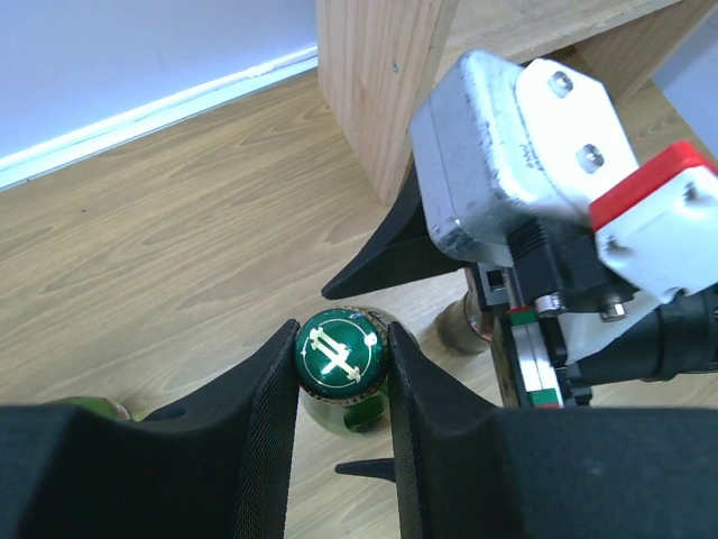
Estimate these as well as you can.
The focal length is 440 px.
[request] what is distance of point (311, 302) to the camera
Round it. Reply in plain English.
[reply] Roughly 0.52m.
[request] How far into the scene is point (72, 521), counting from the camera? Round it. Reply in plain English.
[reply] Looks like 0.03m.
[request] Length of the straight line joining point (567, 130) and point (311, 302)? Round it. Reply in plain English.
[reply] The distance is about 0.44m.
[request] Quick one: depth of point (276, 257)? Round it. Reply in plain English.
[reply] It's roughly 0.53m from the lens.
